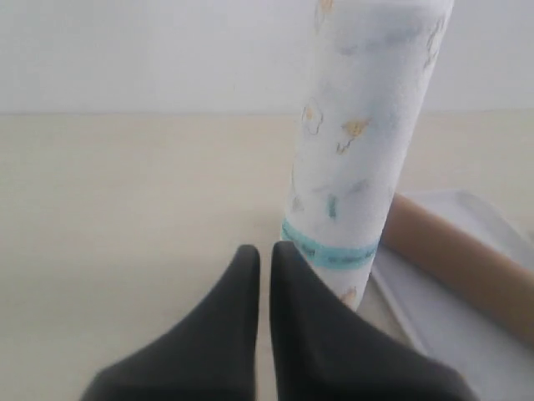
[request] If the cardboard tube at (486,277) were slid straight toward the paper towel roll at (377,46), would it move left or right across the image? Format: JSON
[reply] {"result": "left"}
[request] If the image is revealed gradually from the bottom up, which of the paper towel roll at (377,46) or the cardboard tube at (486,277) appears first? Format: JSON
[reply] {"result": "the cardboard tube"}
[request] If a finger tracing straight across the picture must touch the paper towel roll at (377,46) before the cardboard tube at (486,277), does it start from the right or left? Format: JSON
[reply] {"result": "left"}
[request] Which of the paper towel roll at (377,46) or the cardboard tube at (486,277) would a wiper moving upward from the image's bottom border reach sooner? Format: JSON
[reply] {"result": "the cardboard tube"}
